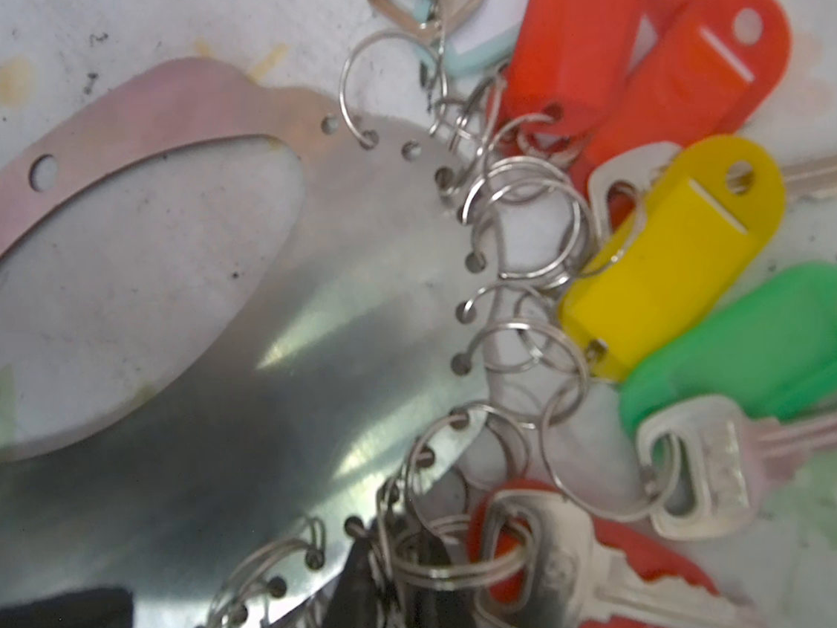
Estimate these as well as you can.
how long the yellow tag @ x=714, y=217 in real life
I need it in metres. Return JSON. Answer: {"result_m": 0.045}
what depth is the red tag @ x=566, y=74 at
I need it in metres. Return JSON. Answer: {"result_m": 0.095}
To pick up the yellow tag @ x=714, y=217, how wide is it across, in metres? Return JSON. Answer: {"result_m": 0.018}
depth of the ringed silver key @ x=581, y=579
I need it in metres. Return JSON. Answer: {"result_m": 0.092}
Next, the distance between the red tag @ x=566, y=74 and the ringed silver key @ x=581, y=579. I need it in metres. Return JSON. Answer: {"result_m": 0.088}
